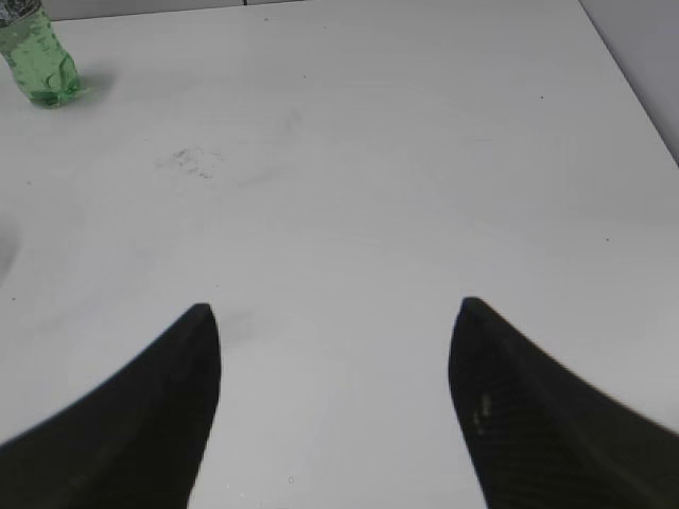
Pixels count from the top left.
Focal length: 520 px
Measured from the camera, the farther of the surface at 186,431 and the surface at 125,287 is the surface at 125,287.
The distance of the surface at 201,29 from the surface at 455,492 is about 561 mm.
The distance from the camera to the surface at 201,29 is 625 mm.
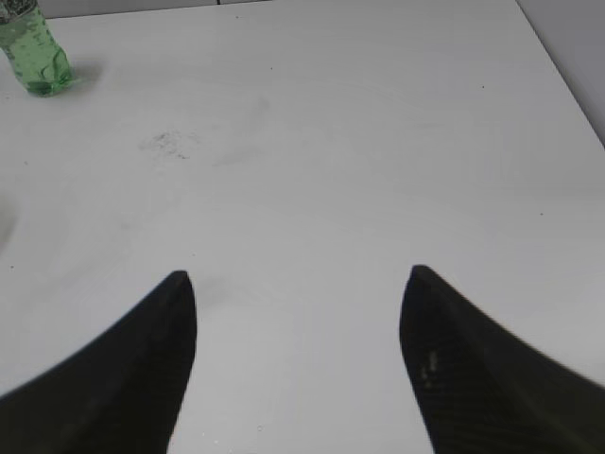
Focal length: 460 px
Measured from the camera, the farther of the surface at 514,239 and the surface at 153,150 is the surface at 153,150.
The distance of the surface at 514,239 from the surface at 23,200 is about 449 mm.
The distance from the camera to the surface at 579,331 is 335 mm.
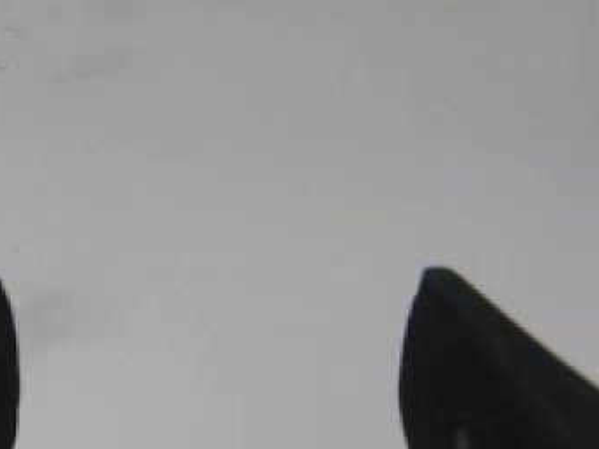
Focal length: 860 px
Measured from the camera, the farther of the surface at 274,99 and the surface at 543,354 is the surface at 274,99.
The distance of the surface at 322,126 from the surface at 258,135 is about 32 mm.
The distance from the camera to the surface at 82,9 is 480 mm.
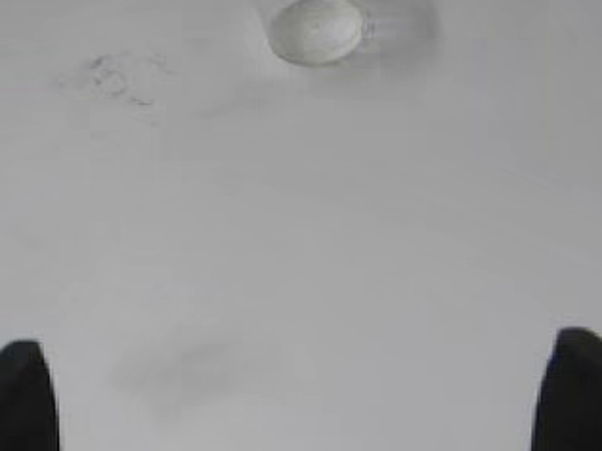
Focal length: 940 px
Measured from the camera, the farther of the surface at 419,448 and the surface at 494,60 is the surface at 494,60.
The distance of the surface at 419,448 from the surface at 494,60 is about 207 mm.
The distance from the camera to the surface at 92,182 is 448 mm.
